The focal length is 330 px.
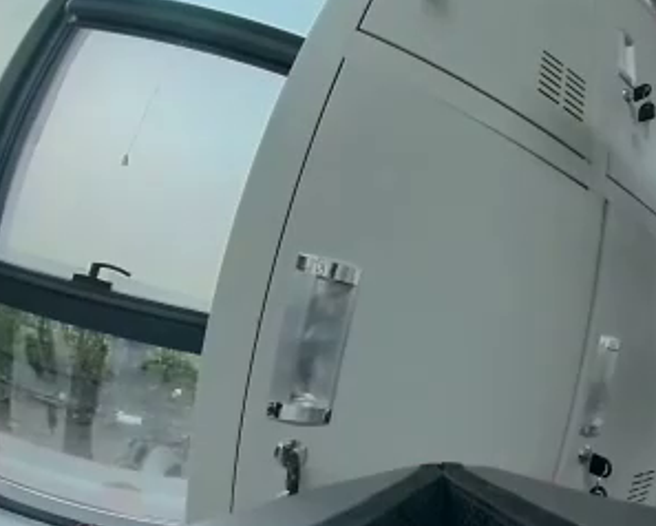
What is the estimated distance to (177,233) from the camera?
0.91 meters

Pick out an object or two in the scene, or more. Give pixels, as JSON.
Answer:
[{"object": "tall dark-framed window", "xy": [56, 166]}]

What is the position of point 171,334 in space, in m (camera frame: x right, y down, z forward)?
(-0.409, 0.173, 0.860)

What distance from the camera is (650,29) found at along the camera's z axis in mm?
333

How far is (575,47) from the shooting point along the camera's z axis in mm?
287

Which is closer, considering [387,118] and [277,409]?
[277,409]

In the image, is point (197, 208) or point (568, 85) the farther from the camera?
point (197, 208)

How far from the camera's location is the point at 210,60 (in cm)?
95.7

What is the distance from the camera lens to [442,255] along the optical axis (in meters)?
0.23

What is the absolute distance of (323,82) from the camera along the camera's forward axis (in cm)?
23.3

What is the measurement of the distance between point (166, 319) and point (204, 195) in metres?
0.33

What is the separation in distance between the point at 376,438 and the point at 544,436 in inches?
6.63

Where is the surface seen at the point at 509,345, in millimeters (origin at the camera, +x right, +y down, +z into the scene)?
(145, 67, 237)

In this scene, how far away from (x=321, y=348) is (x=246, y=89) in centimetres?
96.5

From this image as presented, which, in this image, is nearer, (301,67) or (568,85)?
(301,67)

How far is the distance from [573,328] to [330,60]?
311 mm

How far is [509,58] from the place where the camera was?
0.871ft

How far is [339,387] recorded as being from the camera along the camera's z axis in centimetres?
21.5
